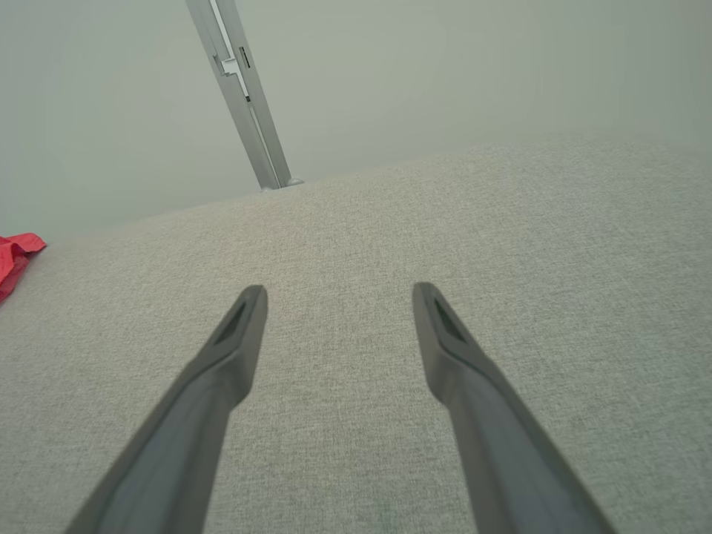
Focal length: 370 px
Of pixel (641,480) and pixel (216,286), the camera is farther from pixel (216,286).
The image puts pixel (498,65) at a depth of 675 mm.
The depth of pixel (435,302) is 100 mm.
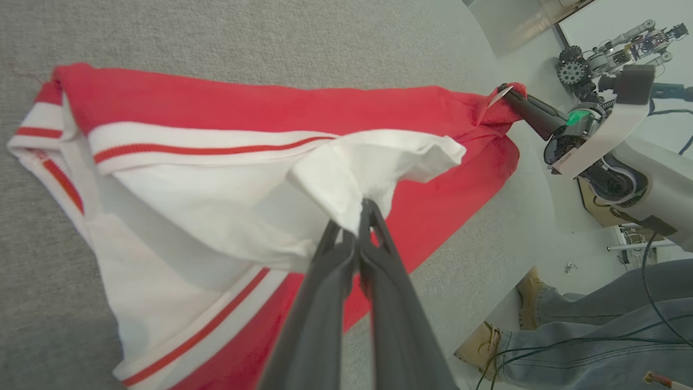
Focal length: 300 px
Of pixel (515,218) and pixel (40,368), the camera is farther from pixel (515,218).
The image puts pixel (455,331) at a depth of 282 mm.
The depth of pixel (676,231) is 284 mm.
